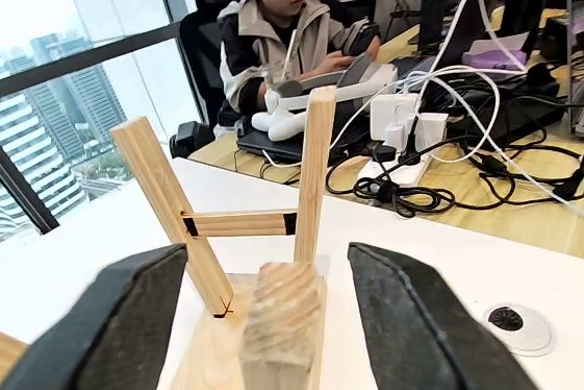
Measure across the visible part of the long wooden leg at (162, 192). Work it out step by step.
Physical size ~ 22.0 cm
Endpoints: (127, 122), (223, 314)
Apparent size = sqrt((223 - 127)**2 + (314 - 122)**2) = 215 px
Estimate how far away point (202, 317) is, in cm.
36.4
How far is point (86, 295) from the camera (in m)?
0.065
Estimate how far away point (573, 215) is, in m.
0.407
